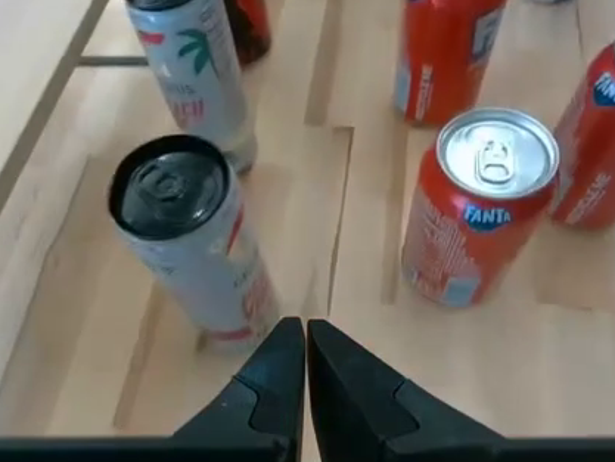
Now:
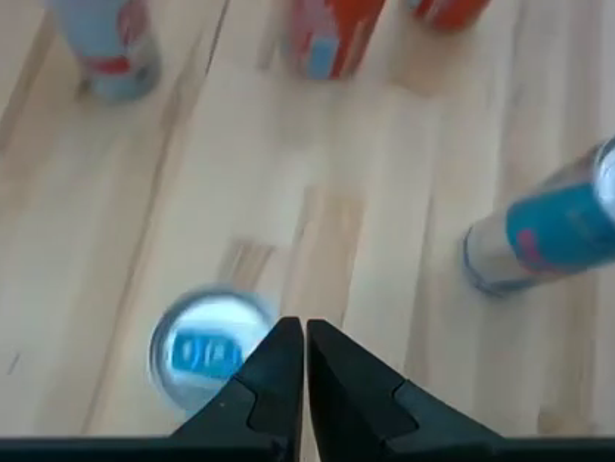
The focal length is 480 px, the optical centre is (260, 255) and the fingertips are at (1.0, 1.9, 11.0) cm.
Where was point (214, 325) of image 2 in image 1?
out of view
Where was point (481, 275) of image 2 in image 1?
out of view
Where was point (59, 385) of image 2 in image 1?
out of view
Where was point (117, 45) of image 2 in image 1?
[241, 319]
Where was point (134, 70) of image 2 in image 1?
[256, 330]
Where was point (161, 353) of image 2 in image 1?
out of view
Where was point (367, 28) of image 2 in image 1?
[512, 263]
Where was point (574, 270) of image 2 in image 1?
out of view
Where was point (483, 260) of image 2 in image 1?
out of view
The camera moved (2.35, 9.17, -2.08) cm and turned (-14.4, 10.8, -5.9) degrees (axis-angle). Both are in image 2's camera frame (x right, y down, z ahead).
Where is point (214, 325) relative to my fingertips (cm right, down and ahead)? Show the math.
Same point in image 1: out of view, so can't triangulate
Estimated depth ~ 17.9 cm
Right of the camera = (x - centre x) * depth / focal length = (214 - 260) * 17.9 / 480 = -1.7 cm
Down from the camera = (y - centre y) * depth / focal length = (325 - 255) * 17.9 / 480 = 2.6 cm
Offset = (right, down, depth) - fingertips = (-1.7, 2.6, 17.9) - (1.0, 1.9, 11.0) = (-2.7, 0.7, 6.9) cm
Would the fingertips close on that exact spot? no
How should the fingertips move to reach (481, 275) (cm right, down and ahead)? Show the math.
Same point in image 1: out of view, so can't triangulate
Estimated depth ~ 30.3 cm
Right of the camera = (x - centre x) * depth / focal length = (481 - 260) * 30.3 / 480 = 14.0 cm
Down from the camera = (y - centre y) * depth / focal length = (275 - 255) * 30.3 / 480 = 1.3 cm
Offset = (right, down, depth) - fingertips = (14.0, 1.3, 30.3) - (1.0, 1.9, 11.0) = (13.0, -0.6, 19.3) cm
Would the fingertips close on that exact spot? no
